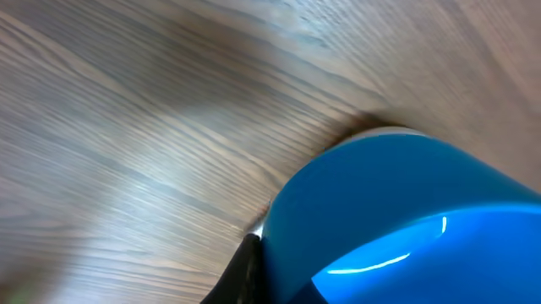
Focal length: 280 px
What's the depth to the wooden table @ column 127, row 127? Use centimetres. Format: JSON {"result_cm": 23.1}
distance from camera to point column 345, row 77? Use centimetres. Format: JSON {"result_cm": 24.1}
What depth would a depth sensor at the camera report for point column 502, row 32? Use centimetres. Format: JSON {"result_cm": 24.5}
Depth of point column 143, row 172 from the viewer? Use centimetres. Format: JSON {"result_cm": 25.4}
How far off is point column 404, row 123 from whoever took this picture? Use centimetres. Format: JSON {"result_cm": 27.5}
What distance is point column 340, row 117 from the camera at? Use centimetres. Format: JSON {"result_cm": 26.0}
Say the depth of point column 407, row 110. Use centimetres. Format: JSON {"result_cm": 26.8}
